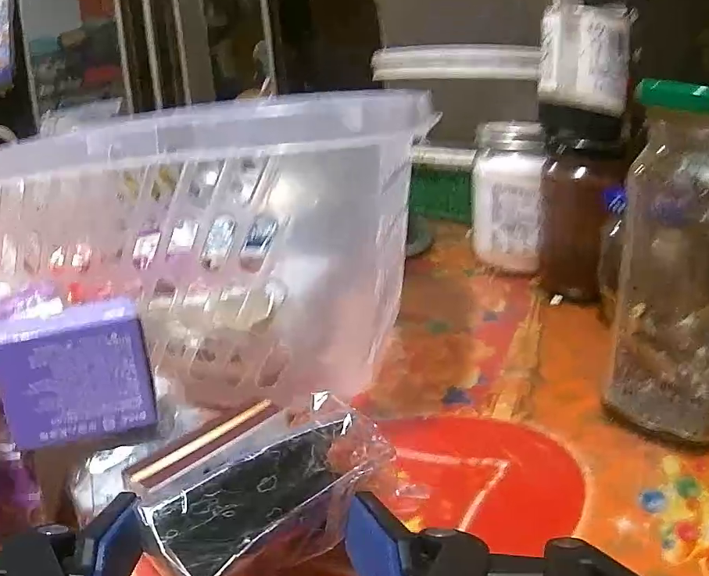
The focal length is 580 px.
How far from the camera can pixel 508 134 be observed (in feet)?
1.324

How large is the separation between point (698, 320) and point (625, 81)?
225mm

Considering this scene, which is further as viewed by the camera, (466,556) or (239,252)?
(239,252)

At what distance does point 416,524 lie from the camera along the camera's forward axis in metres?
0.190

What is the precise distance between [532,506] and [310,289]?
0.118m

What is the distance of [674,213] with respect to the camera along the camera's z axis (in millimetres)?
204

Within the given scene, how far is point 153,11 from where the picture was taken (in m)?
1.095

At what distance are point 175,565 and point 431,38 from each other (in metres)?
0.542

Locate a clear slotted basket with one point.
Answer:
(174, 220)

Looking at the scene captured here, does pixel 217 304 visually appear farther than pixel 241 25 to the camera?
No

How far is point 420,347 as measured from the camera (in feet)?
1.047

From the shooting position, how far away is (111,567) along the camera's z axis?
0.089 meters

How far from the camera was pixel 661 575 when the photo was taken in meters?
0.158

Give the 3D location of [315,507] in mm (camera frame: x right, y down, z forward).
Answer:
(-8, 51, 128)

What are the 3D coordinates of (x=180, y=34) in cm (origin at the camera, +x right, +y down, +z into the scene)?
(-34.9, -56.0, 113.6)

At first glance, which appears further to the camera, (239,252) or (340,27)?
(340,27)

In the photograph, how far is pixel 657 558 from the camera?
0.542ft

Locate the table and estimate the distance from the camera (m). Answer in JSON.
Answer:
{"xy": [526, 470], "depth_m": 0.216}

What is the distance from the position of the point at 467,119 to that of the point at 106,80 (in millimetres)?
901
